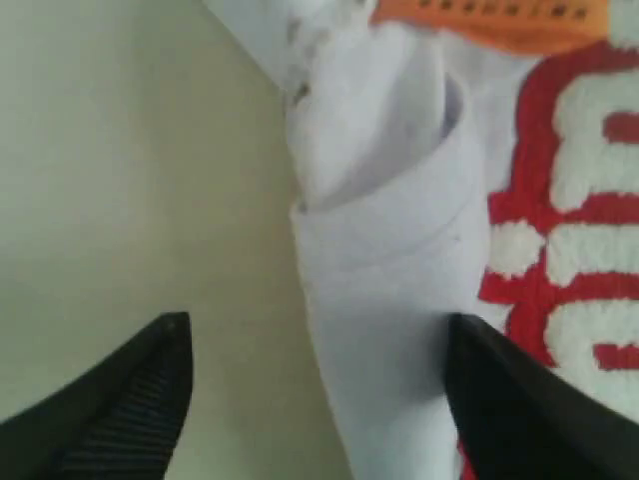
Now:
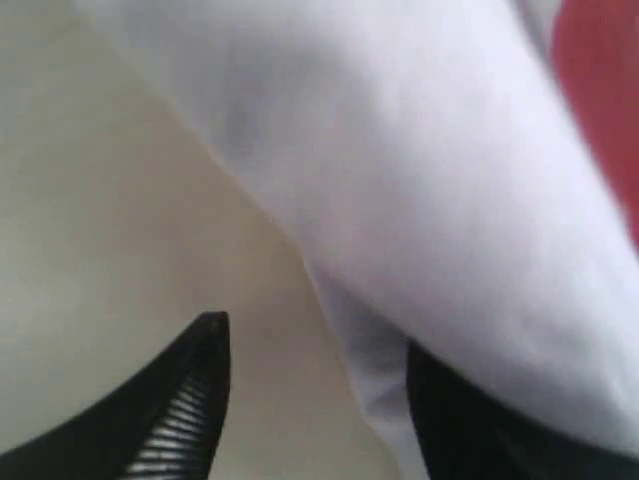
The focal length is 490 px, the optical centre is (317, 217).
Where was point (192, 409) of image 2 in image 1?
on the gripper
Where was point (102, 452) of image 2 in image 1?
on the gripper
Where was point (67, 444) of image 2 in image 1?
on the gripper
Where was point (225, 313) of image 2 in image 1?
on the gripper
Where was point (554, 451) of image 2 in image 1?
on the gripper
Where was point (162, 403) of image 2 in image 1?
on the gripper
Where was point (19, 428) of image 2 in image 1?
out of view
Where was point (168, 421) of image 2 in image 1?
on the gripper
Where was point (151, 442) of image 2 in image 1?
on the gripper
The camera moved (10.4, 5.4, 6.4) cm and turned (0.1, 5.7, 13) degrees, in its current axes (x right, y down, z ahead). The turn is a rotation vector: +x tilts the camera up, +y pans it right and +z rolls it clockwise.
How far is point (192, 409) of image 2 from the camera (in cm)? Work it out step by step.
In image 1: it moves with the camera, so can't triangulate
Depth ≈ 8.8 cm
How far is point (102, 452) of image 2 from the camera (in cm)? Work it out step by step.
In image 1: it moves with the camera, so can't triangulate
Depth ≈ 6.3 cm
